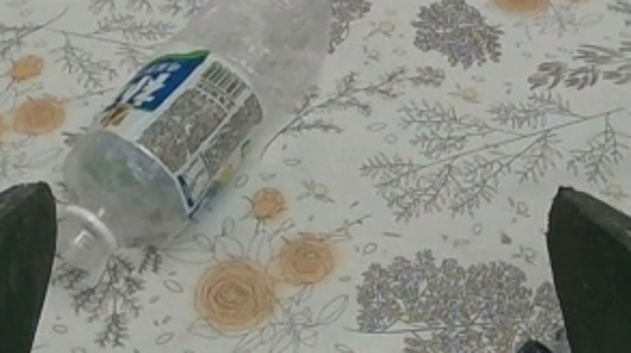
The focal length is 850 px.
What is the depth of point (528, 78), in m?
0.523
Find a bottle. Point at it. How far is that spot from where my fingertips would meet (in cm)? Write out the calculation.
Where the fingertips would meet: at (302, 209), depth ~ 14.9 cm
Bottle: at (233, 76), depth ~ 42.6 cm
Ahead = object depth - fingertip depth = 42.6 - 14.9 = 27.7 cm
Right of the fingertips ~ -3.7 cm
Down from the fingertips ~ -3.3 cm
Total distance = sqrt(ahead**2 + right**2 + down**2) = sqrt(27.7**2 + (-3.7)**2 + (-3.3)**2) = 28.1 cm
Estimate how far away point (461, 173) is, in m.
0.474
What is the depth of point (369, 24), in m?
0.546
